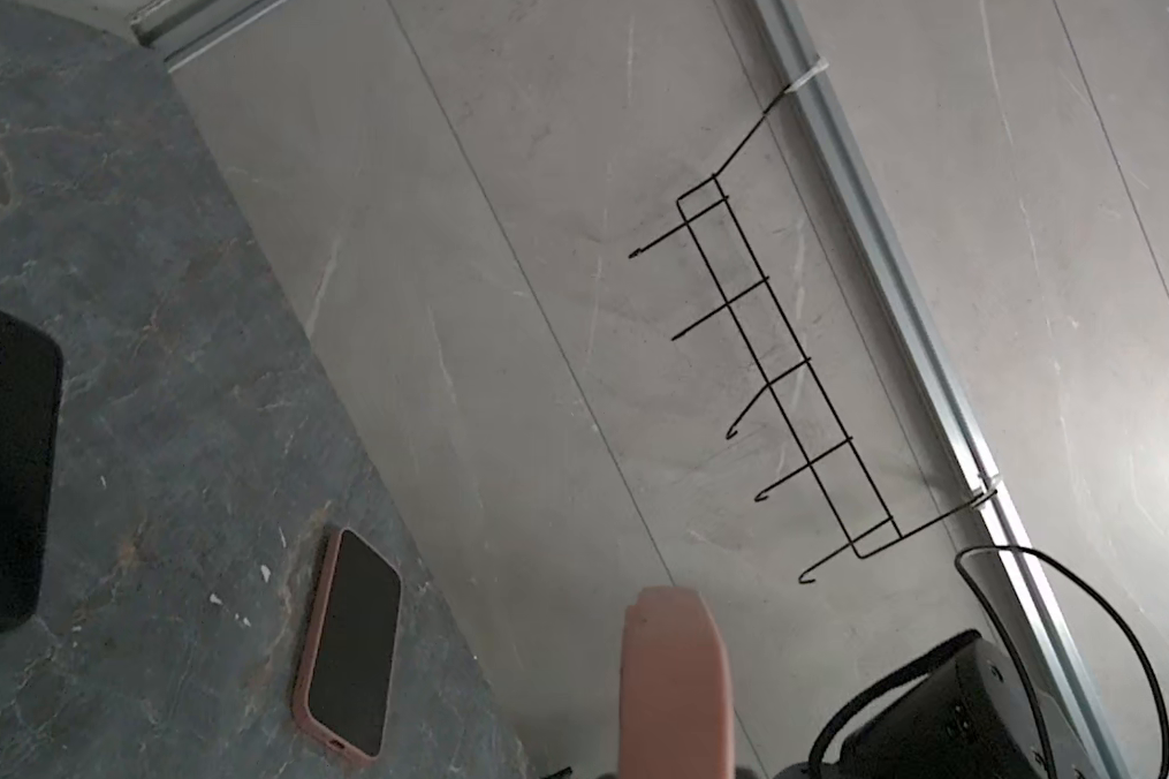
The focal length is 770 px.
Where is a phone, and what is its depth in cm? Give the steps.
Position in the image: (344, 677)
Edge pixels: (333, 751), (362, 538)
Apparent size = √((362 − 333)² + (751 − 538)²) = 215 px
Actual size ≈ 15.3 cm
Distance from the camera = focal length × actual size / apparent size = 770 × 15.3 / 215 = 54.8 cm
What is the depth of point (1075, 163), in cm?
66.4
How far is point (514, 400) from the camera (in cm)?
72.9
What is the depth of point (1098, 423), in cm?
69.5
